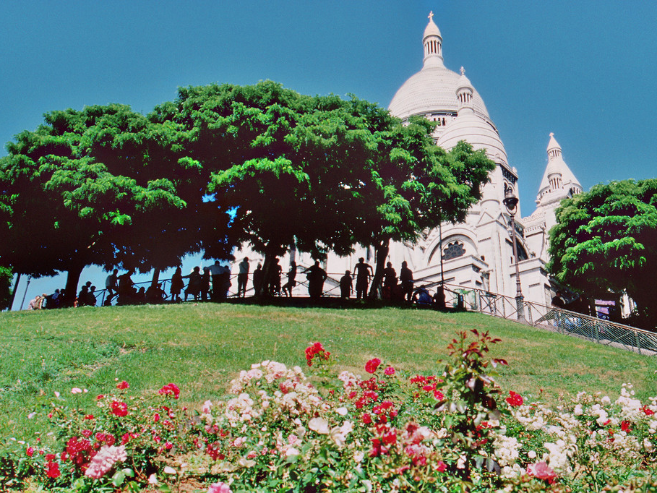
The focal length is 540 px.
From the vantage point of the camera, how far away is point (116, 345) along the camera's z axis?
31.1 ft

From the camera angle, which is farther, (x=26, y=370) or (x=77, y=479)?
(x=26, y=370)

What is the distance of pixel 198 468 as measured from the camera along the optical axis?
450 centimetres

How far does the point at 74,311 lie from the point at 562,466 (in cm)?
1276

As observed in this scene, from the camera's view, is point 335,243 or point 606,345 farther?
point 335,243

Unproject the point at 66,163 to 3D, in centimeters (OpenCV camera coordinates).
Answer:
(-806, -255, 1704)

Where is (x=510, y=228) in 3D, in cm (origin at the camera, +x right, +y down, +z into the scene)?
(1409, -137, 4176)

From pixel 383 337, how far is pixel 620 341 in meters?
6.80

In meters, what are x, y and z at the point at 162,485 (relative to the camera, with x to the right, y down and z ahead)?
(-1.18, 1.70, 3.93)

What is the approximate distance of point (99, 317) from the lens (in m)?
12.3

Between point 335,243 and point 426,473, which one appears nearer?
point 426,473

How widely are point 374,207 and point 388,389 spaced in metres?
13.6

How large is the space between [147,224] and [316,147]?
20.6ft

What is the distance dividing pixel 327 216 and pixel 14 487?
604 inches

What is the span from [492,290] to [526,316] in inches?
580

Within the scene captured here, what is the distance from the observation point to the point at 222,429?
450 centimetres

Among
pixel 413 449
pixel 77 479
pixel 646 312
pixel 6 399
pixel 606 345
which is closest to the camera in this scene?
pixel 413 449

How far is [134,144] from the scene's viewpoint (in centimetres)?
1752

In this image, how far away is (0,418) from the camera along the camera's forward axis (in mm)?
5783

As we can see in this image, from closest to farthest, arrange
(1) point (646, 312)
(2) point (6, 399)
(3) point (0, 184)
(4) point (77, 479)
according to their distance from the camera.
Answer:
1. (4) point (77, 479)
2. (2) point (6, 399)
3. (3) point (0, 184)
4. (1) point (646, 312)

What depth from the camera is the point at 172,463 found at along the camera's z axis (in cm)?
469

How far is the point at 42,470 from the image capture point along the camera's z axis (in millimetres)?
4389

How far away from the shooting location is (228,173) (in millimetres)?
16722
